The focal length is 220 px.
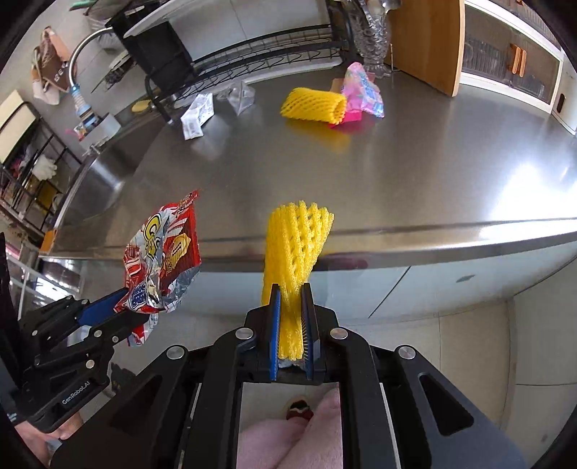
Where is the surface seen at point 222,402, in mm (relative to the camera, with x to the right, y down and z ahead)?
(-18, 45, 46)

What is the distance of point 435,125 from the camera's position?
0.219 meters

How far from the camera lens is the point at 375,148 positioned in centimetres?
22.0

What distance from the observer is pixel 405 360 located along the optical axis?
0.060 m

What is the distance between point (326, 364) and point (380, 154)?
0.218m

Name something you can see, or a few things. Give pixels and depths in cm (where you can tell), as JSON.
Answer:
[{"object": "steel counter", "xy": [397, 187], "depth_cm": 19.1}, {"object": "clear bag", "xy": [240, 95]}, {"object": "yellow foam net", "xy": [296, 249]}, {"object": "pink wrapper", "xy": [362, 90], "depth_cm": 24.3}]

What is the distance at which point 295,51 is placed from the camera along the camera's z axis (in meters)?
0.270

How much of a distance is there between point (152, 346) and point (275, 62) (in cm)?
139.8

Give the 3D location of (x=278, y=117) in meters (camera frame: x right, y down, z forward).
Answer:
(-0.014, -0.174, 0.291)

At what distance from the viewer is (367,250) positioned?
171 mm

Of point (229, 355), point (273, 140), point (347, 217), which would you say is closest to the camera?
point (229, 355)

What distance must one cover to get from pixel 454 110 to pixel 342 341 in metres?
0.369

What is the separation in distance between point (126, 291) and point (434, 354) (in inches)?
41.10

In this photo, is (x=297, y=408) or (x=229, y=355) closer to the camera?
(x=229, y=355)

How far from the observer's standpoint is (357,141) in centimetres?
23.1

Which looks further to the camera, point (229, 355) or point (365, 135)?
point (365, 135)

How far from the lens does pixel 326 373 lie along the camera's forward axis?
0.063 m

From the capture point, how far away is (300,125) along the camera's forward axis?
26.9 centimetres
